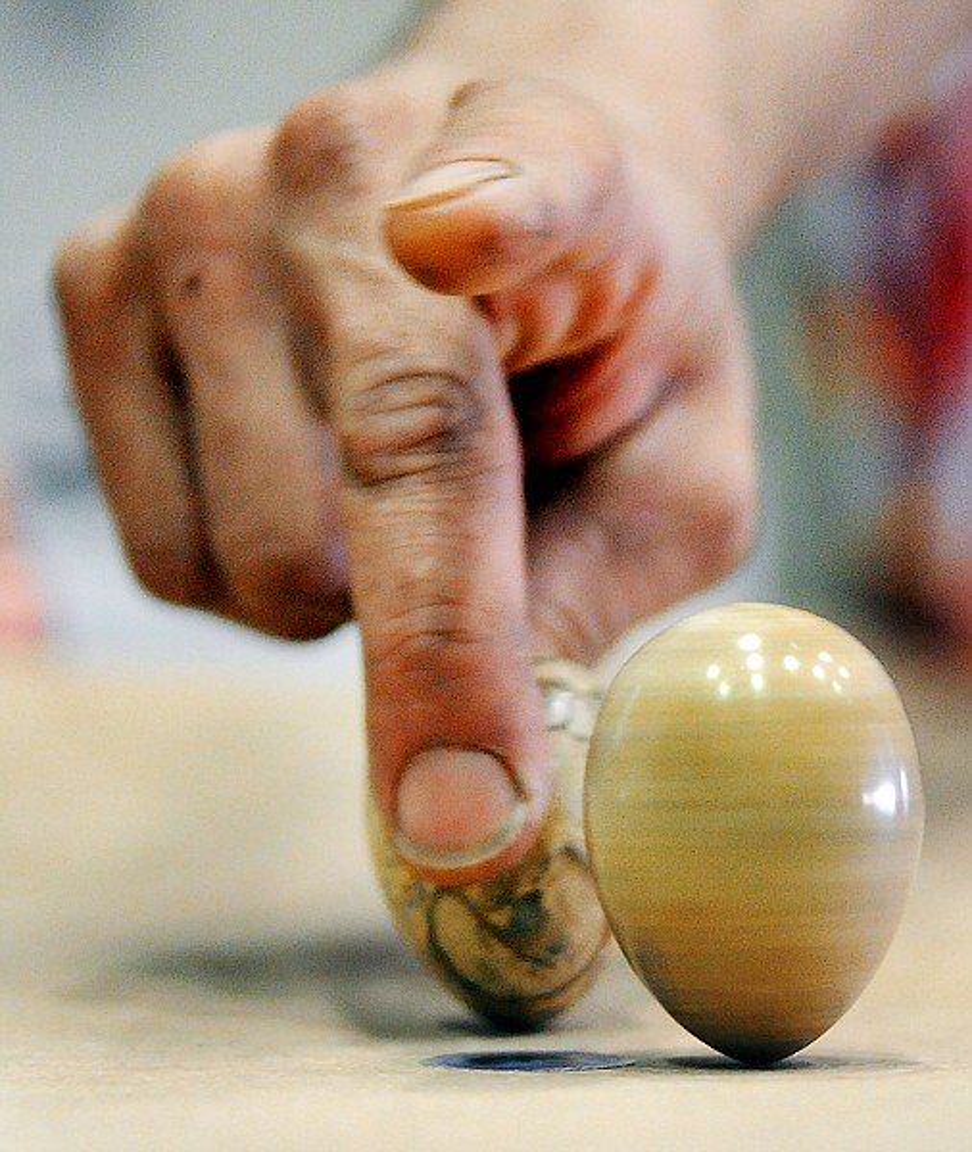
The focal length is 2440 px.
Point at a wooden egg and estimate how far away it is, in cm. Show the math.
Pixel: (755, 824)
Edge pixels: (752, 605), (759, 1062)
Apparent size = sqrt((759 - 752)^2 + (1062 - 605)^2) = 457 px
Real size ≈ 4.9 cm
Depth = focal length * real size / apparent size = 2440 * 4.9 / 457 = 26.2 cm
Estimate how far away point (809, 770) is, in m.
0.259
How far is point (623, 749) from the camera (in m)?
0.266
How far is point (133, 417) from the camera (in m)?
0.374
